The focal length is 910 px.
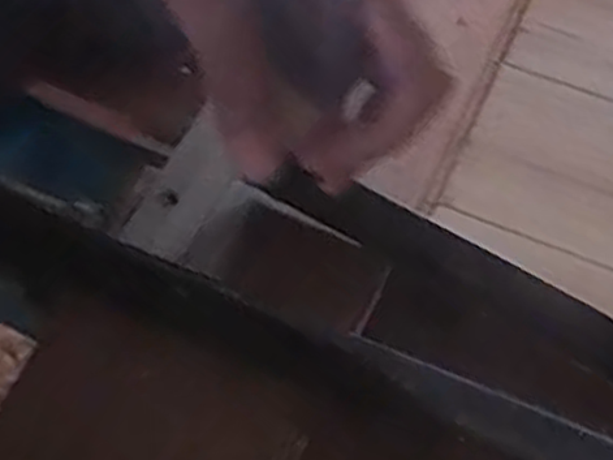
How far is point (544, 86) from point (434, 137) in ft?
0.207

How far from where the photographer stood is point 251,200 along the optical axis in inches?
15.35

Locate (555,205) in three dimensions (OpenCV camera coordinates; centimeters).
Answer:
(11.0, -1.1, 39.4)

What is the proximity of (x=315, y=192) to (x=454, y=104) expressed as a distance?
85 millimetres

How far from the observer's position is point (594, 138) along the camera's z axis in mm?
410

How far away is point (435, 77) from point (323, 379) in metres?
0.127

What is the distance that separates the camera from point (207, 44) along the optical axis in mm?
309

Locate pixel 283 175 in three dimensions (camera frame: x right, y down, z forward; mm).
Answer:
(-9, -23, 388)

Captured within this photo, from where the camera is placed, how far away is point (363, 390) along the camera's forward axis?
353 millimetres

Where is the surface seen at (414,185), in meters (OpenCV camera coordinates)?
(0.048, -0.020, 0.399)

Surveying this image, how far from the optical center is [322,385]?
35.6cm

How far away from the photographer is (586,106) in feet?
1.375

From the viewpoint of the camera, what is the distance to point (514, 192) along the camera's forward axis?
0.398 meters

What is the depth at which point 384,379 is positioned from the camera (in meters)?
0.353

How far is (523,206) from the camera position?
15.48 inches
